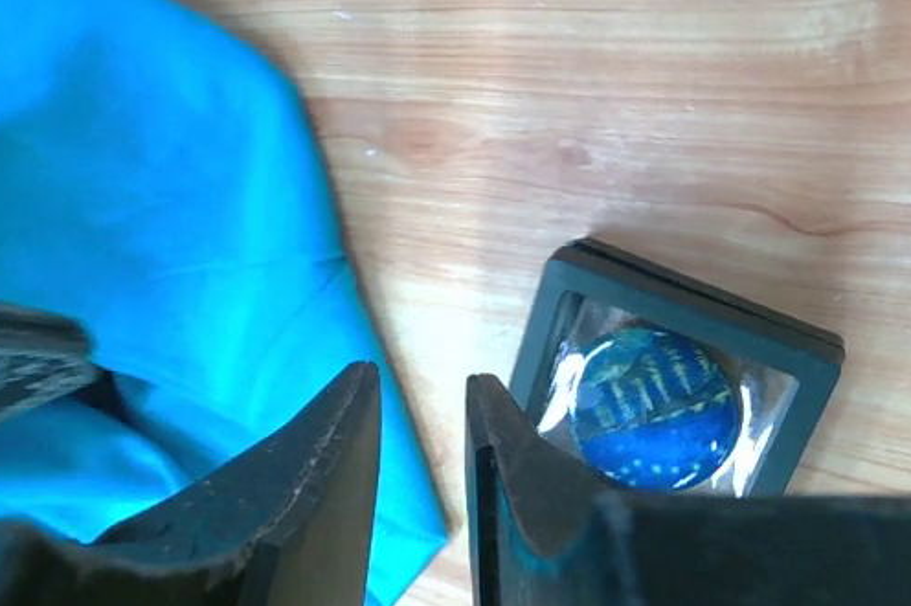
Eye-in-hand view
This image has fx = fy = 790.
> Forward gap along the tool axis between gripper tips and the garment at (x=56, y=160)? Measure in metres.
I'd say 0.096 m.
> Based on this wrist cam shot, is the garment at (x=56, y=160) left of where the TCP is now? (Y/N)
Y
